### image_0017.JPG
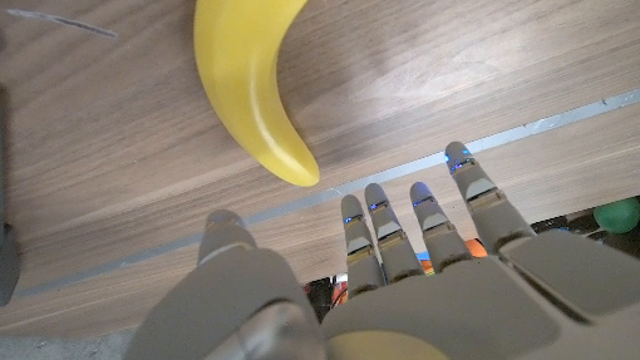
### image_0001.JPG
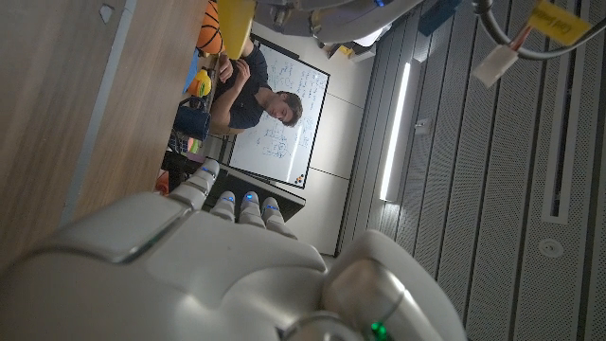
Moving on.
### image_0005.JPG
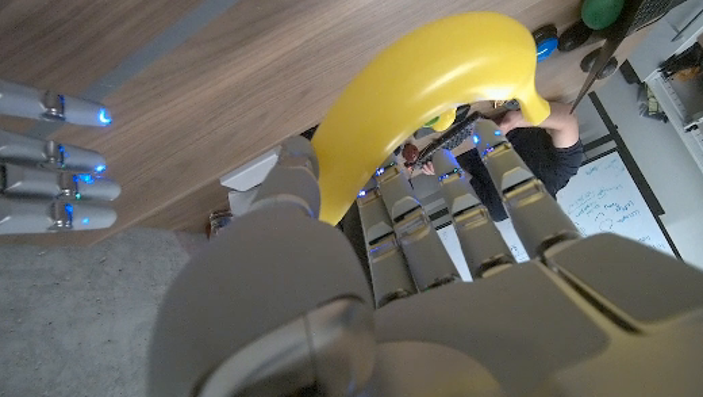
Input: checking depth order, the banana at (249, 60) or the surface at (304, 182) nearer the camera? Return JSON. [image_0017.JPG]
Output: {"estimate": "banana at (249, 60)"}
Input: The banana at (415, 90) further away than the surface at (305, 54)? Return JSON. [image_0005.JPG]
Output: {"estimate": false}
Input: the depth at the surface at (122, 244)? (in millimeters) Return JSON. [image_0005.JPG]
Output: {"estimate_mm": 771}
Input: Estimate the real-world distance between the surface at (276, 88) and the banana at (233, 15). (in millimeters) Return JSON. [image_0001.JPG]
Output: {"estimate_mm": 1995}
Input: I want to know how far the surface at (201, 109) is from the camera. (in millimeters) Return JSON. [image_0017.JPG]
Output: {"estimate_mm": 194}
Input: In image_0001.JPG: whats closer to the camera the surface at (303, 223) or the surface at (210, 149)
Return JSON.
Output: {"estimate": "surface at (210, 149)"}
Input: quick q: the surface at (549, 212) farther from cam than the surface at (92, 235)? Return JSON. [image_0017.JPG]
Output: {"estimate": true}
